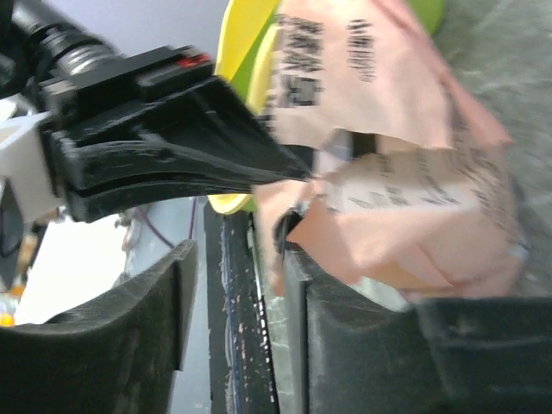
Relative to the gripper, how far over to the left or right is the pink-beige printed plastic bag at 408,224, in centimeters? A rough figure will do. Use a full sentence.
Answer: Laterally, the pink-beige printed plastic bag at 408,224 lies away from the gripper tips by 8 cm to the right.
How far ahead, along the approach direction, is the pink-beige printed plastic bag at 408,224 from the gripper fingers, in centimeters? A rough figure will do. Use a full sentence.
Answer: To be level with the pink-beige printed plastic bag at 408,224, the gripper must still advance 3 cm.
